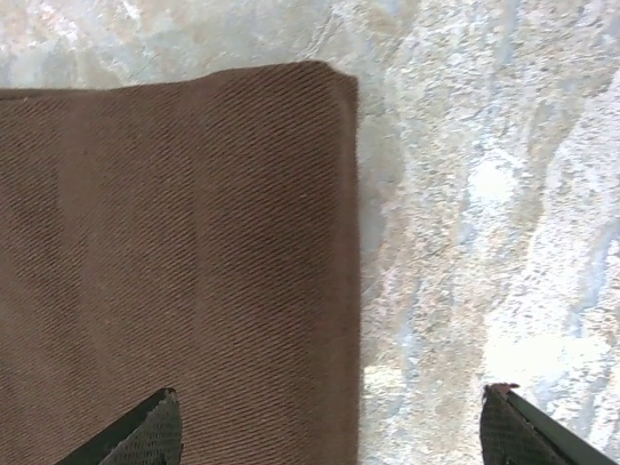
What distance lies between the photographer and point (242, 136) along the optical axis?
0.421ft

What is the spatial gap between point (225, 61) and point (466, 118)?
0.276 ft

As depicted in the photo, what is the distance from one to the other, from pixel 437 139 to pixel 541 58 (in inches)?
1.56

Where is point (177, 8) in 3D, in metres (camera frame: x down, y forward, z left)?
(-0.078, 0.161, 0.046)

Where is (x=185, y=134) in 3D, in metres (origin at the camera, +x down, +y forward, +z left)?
(-0.029, 0.135, 0.037)

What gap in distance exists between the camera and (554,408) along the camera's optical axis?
0.143m

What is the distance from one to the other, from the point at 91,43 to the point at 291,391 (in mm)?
142

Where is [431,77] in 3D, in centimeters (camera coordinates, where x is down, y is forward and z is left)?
(-5.0, 14.5, -3.9)

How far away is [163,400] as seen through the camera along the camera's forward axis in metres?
0.085

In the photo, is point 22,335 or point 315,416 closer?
point 315,416

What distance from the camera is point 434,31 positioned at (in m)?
0.144

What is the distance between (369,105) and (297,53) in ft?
0.100

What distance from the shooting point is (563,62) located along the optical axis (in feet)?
0.450

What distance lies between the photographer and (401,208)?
0.490ft

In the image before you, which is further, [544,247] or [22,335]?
[22,335]

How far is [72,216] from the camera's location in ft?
0.509

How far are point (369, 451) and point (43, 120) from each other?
16.0cm

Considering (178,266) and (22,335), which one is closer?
(178,266)

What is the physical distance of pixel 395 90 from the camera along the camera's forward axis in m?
0.148

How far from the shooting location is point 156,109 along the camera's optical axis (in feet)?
0.455

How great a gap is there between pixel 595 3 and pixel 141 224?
0.512ft
